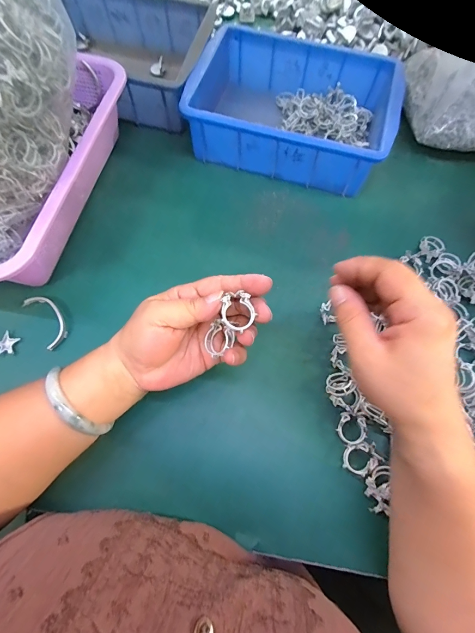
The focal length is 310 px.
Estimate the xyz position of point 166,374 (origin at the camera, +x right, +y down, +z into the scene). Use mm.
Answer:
(-56, 46, 249)

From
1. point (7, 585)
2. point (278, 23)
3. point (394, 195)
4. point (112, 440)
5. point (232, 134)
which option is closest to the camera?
point (7, 585)

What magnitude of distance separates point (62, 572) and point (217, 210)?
36.4 cm

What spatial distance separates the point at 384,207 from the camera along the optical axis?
40.0 centimetres

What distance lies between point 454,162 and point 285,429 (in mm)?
431

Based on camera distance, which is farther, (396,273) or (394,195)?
(394,195)

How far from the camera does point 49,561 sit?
0.173m

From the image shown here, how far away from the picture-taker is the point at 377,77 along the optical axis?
0.411 meters

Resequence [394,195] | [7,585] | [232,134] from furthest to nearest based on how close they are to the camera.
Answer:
1. [394,195]
2. [232,134]
3. [7,585]

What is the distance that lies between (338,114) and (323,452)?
1.368 feet

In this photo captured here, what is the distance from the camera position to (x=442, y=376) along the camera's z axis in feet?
0.587

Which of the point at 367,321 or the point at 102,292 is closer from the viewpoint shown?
the point at 367,321

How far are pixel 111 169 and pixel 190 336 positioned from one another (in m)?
0.293

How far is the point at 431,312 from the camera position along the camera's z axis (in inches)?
7.03

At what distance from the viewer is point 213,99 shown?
450mm

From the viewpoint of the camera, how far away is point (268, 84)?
1.502 feet

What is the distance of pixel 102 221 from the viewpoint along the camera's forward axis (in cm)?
38.0

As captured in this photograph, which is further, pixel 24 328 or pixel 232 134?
pixel 232 134

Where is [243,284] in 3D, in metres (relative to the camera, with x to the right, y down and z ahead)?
(0.005, -0.025, 0.240)

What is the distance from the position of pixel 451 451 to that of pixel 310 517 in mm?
147

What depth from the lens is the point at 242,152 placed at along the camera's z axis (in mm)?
388

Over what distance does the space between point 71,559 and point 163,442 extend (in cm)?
12.5

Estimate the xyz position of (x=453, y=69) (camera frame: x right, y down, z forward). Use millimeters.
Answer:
(252, -288, 364)
